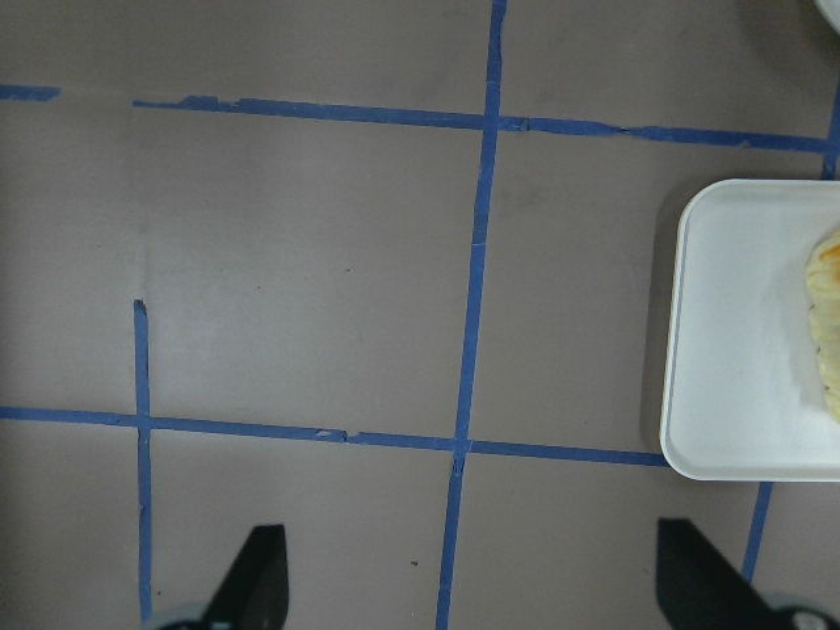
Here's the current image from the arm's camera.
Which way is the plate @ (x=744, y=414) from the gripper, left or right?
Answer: right
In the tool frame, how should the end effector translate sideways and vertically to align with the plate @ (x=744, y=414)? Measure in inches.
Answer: right by 9.0 inches / down by 1.9 inches
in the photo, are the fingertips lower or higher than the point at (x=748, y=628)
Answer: higher
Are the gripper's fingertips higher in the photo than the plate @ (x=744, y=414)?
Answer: no
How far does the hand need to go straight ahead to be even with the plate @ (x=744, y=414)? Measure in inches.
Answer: 11.5 inches
